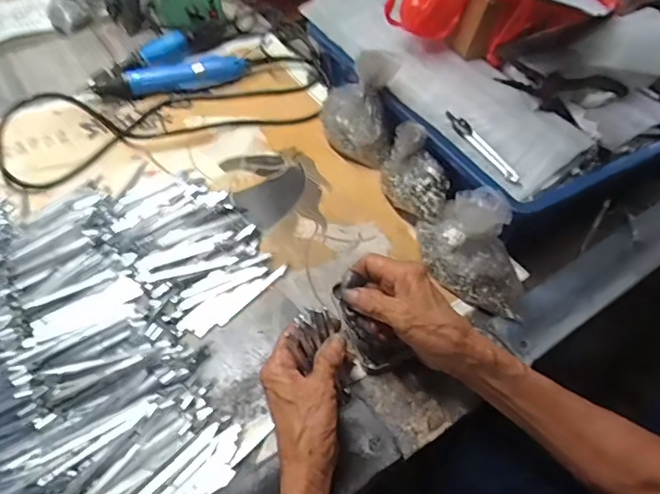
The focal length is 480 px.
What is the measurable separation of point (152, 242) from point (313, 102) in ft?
1.029

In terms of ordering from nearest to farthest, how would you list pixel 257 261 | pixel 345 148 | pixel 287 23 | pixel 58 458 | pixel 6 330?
pixel 58 458 → pixel 6 330 → pixel 257 261 → pixel 345 148 → pixel 287 23

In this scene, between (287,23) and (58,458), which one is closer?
(58,458)

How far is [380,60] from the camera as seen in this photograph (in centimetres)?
54.2

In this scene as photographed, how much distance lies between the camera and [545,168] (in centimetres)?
47.2

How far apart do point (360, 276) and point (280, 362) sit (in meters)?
0.097

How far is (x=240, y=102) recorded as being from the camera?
26.82 inches

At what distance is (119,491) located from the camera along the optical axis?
35.7cm

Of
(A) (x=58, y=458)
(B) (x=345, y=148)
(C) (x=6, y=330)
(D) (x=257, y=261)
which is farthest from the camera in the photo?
(B) (x=345, y=148)

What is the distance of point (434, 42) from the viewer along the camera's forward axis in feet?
1.829

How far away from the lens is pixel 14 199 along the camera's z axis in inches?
21.93

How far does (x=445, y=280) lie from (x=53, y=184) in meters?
0.468

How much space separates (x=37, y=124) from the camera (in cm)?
64.7

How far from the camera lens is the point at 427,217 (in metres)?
0.509

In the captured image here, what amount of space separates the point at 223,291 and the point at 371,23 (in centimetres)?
39.2

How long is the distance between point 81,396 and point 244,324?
5.74 inches

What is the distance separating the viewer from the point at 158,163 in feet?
1.967

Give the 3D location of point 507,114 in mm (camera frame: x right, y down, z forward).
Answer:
(186, -140, 504)

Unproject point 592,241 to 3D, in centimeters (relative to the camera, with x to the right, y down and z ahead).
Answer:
(29.9, -0.7, 55.1)

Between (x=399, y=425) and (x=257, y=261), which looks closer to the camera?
(x=399, y=425)

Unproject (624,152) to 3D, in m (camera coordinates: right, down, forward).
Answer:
(0.314, -0.101, 0.515)

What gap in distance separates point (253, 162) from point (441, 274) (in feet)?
0.891

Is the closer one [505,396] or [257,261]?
[505,396]
